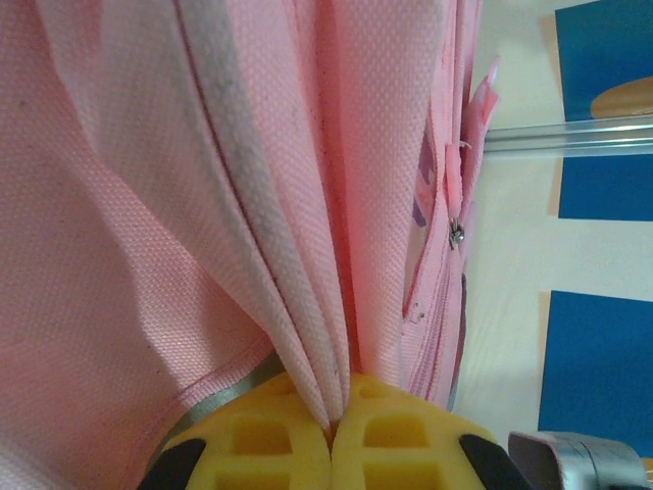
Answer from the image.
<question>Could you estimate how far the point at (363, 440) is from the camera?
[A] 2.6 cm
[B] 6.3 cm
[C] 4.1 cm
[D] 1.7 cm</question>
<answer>B</answer>
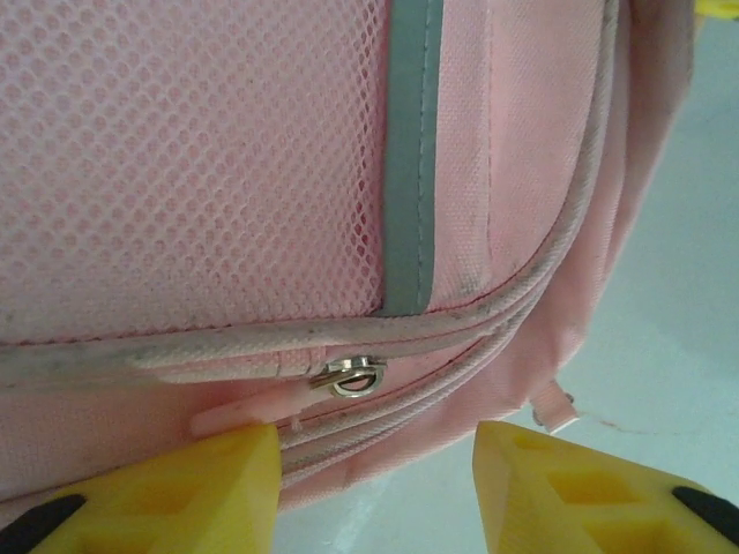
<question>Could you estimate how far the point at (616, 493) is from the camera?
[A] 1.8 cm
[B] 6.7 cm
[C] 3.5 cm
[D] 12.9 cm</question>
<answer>B</answer>
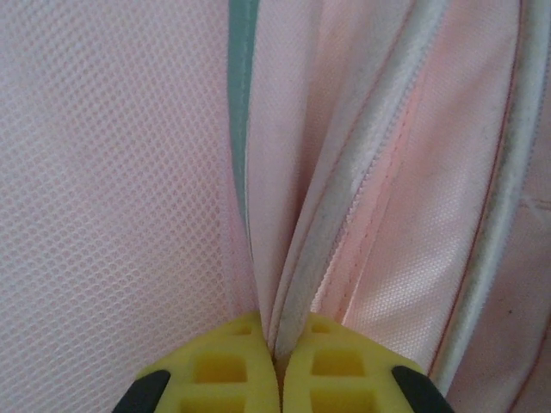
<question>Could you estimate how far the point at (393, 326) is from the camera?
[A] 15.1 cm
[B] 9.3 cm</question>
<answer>B</answer>
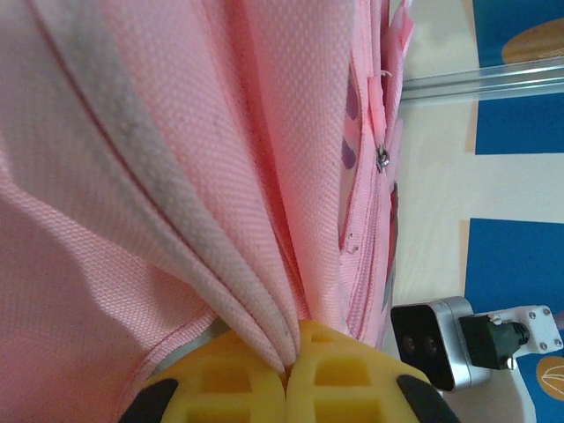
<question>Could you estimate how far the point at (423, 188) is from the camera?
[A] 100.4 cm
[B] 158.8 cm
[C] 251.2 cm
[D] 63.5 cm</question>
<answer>D</answer>
